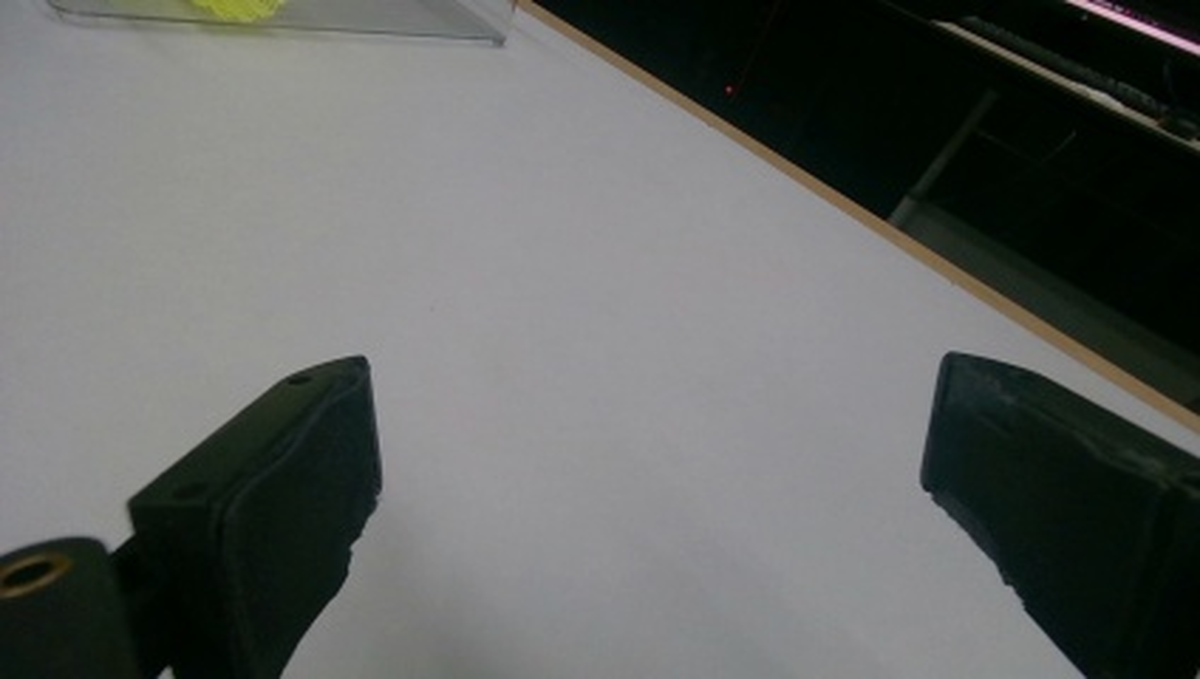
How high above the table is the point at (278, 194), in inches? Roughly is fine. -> 0 inches
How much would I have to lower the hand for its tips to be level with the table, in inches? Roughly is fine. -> 3 inches
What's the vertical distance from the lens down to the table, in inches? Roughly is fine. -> 5 inches
